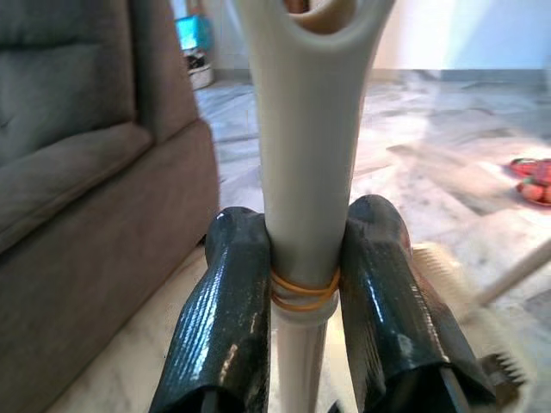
Compare the depth of the spot at (306,323) and the spot at (147,203). Which is farther? spot at (147,203)
How far apart are the spot at (306,323) and the spot at (522,205) in real space, point to point in cm? Number only. 139.4
What's the camera-distance offset of the spot at (141,367) beyond the spot at (325,271) in cm? Number only. 78.8
I'd like the distance from the camera to the spot at (522,205). Report lengths in cm. Number only. 121.5
Next: the spot at (180,69) or the spot at (305,163), which is closer to the camera? spot at (305,163)
Distance of the spot at (305,163) relative to the spot at (141,367) in cm? Number only. 97.5
